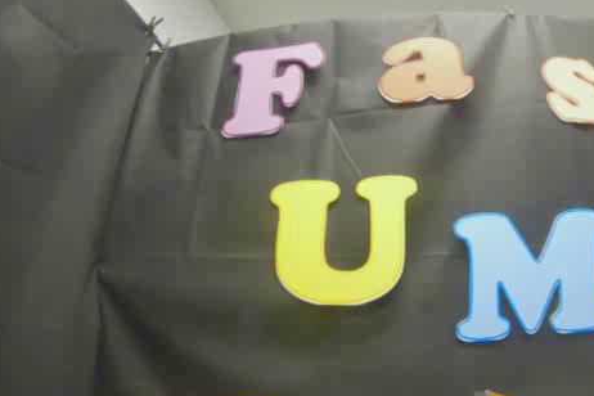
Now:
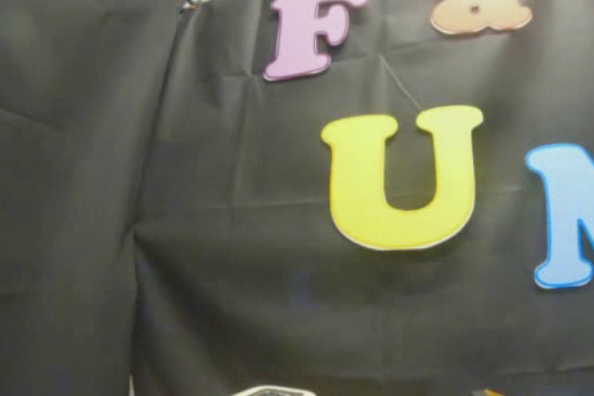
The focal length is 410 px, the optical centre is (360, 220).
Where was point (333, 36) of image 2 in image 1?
[288, 97]
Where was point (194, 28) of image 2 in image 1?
[160, 74]
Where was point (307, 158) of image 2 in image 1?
[257, 216]
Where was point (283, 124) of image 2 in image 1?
[237, 181]
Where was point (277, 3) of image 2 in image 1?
[238, 57]
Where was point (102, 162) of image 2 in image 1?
[71, 207]
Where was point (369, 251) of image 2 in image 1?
[309, 304]
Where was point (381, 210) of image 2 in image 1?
[320, 269]
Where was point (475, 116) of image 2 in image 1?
[409, 186]
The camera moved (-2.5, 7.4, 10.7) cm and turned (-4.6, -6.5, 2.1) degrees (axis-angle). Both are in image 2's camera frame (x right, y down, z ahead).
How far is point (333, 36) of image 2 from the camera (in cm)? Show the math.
Match in image 1: (288, 97)
Lens distortion: too large to triangulate
Estimated depth ≈ 103.7 cm
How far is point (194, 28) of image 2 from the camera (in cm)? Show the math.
Match in image 1: (160, 74)
Lens distortion: too large to triangulate
Estimated depth ≈ 117.0 cm
